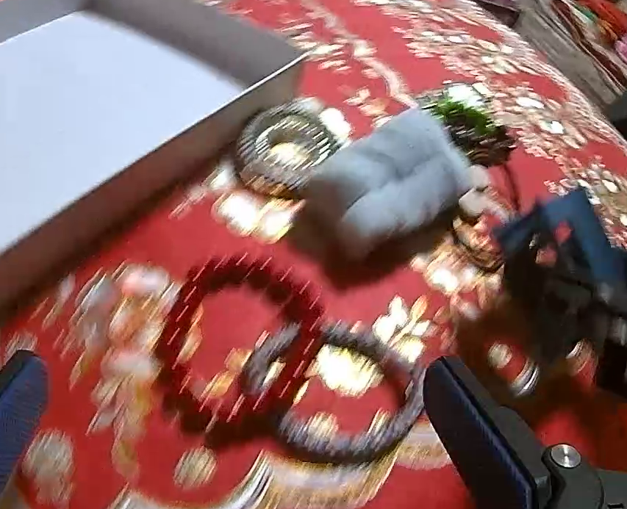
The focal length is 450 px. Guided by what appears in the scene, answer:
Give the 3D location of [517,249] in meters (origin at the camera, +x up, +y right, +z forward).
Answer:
(0.001, 0.085, 0.175)

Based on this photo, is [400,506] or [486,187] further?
[486,187]

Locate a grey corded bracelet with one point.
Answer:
(345, 396)

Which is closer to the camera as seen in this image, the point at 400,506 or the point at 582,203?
the point at 400,506

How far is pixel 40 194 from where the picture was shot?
175 millimetres

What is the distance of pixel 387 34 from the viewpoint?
0.37 meters

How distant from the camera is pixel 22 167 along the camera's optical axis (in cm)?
18.2

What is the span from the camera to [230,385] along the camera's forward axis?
5.90 inches

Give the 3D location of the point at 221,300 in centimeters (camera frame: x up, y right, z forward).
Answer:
(-1.8, -3.5, 16.9)

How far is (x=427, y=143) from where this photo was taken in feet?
0.65

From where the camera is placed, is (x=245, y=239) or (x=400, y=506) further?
(x=245, y=239)

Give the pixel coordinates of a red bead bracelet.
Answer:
(242, 338)

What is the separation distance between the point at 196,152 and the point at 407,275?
110 mm

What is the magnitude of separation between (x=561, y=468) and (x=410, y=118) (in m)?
0.17

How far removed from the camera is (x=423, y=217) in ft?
0.63

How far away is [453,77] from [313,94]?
143mm

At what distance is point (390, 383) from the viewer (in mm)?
166

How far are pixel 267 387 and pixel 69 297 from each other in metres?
0.08

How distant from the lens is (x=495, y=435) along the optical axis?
85mm
